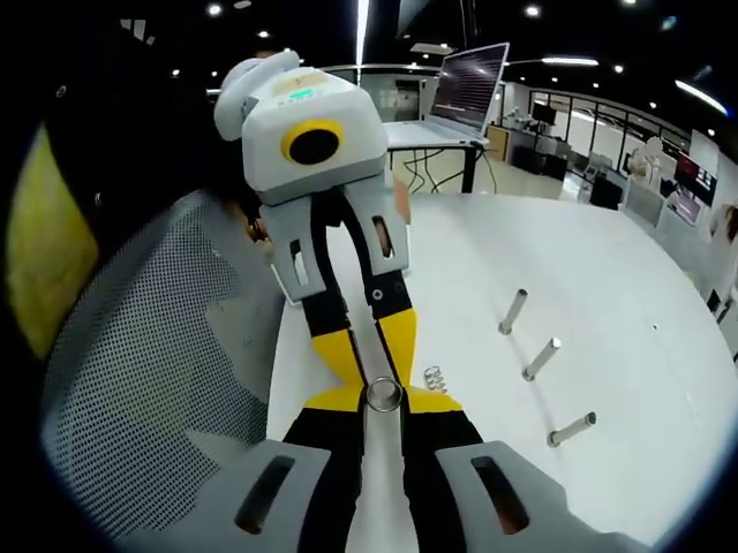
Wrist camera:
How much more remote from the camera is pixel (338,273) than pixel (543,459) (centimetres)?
19.7 centimetres
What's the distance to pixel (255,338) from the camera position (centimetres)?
24.7 centimetres
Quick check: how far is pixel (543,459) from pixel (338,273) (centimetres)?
32.5 centimetres
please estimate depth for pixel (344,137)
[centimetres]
9.5 centimetres
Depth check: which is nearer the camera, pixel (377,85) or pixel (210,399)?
pixel (210,399)
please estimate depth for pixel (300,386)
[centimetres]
20.6 centimetres
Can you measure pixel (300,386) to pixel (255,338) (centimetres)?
8.5 centimetres
